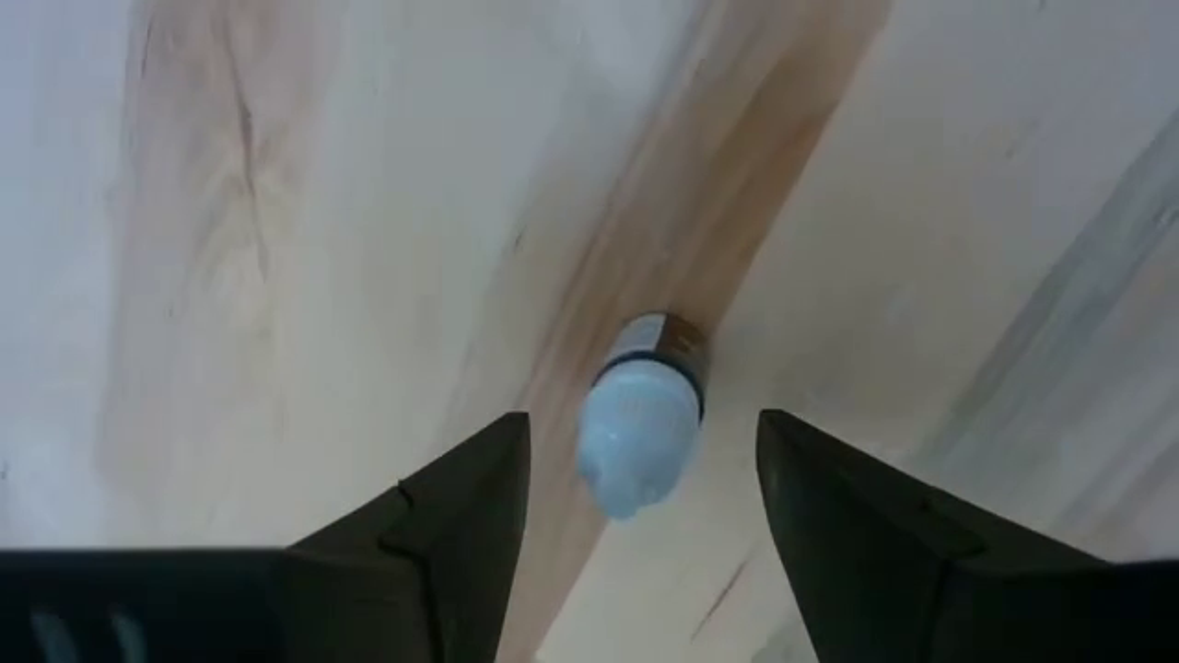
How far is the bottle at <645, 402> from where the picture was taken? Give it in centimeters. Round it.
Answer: The depth is 8 centimeters.
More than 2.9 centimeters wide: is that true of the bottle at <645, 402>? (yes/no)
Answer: No
